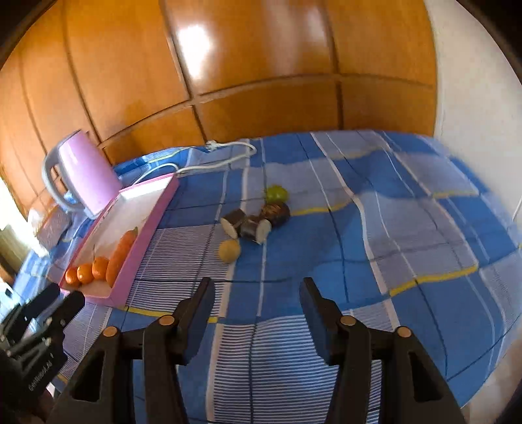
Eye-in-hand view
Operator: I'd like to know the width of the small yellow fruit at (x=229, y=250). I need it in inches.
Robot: I'd estimate 1.1 in.
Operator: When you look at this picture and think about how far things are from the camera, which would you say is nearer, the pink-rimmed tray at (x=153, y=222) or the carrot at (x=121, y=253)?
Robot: The carrot is nearer the lens.
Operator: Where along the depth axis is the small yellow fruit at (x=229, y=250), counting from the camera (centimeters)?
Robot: Its depth is about 23.2 cm.
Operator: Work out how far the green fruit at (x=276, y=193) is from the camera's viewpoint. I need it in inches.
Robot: 11.2 in, roughly.
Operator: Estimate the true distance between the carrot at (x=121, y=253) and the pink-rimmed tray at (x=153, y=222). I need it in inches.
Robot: The distance is about 3.1 in.
